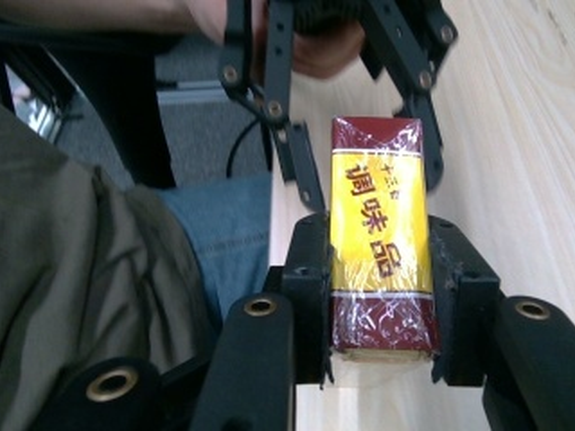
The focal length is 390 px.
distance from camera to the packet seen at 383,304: 8 cm.
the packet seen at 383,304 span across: 2 cm.
